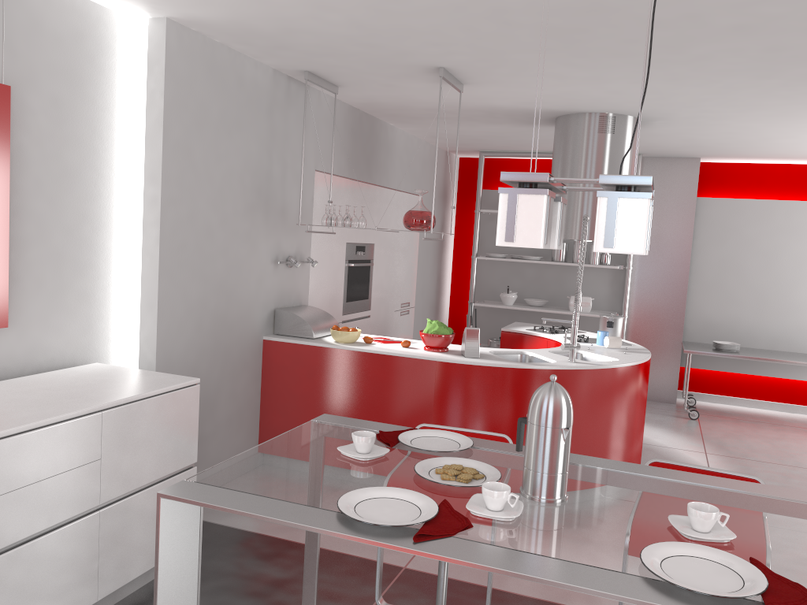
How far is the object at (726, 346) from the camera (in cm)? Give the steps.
Edges: (712, 345), (740, 346)
Actual size ≈ 27.5 cm
Size in pixels = √((740 - 712)² + (346 - 345)²) = 28 px
Focal length ≈ 700 px
Distance from the camera = focal length · actual size / size in pixels = 700 · 27.5 / 28 = 687.5 cm
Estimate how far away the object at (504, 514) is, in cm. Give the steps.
Edges: (466, 504), (522, 510)
Actual size ≈ 12.4 cm
Size in pixels = √((522 - 466)² + (510 - 504)²) = 56 px
Distance from the camera = focal length · actual size / size in pixels = 700 · 12.4 / 56 = 155.0 cm
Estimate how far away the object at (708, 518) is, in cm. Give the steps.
Edges: (688, 516), (730, 516)
Actual size ≈ 8.8 cm
Size in pixels = 730 - 688 = 42 px
Distance from the camera = focal length · actual size / size in pixels = 700 · 8.8 / 42 = 146.7 cm
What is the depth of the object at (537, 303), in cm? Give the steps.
Edges: (524, 300), (548, 302)
Actual size ≈ 26.5 cm
Size in pixels = √((548 - 524)² + (302 - 300)²) = 24 px
Distance from the camera = focal length · actual size / size in pixels = 700 · 26.5 / 24 = 772.9 cm
